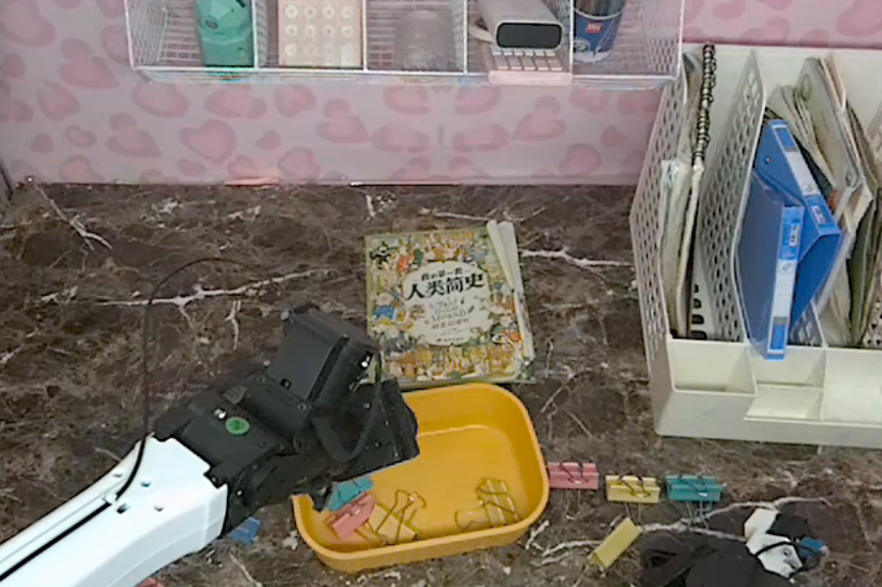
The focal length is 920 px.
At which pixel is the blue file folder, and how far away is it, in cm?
(790, 234), 88.2 cm
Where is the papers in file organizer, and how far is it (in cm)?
(823, 115), 93.9 cm
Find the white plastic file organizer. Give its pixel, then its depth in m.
(808, 216), 0.879 m
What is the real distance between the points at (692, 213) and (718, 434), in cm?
25.3
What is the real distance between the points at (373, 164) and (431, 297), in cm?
23.3
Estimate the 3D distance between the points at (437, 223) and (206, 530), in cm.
69.4
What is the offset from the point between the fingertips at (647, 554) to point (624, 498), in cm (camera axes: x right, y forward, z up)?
-0.2, 7.5, 3.2
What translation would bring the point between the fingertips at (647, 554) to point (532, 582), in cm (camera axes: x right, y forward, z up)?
-10.0, 3.9, -4.0
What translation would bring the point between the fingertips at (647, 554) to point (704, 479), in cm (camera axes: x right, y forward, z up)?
8.8, 10.2, 4.6
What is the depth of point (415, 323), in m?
1.088
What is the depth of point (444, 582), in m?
0.894
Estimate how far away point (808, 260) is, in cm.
89.8
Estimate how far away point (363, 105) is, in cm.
118.0
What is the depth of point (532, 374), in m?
1.031
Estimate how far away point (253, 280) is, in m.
1.132
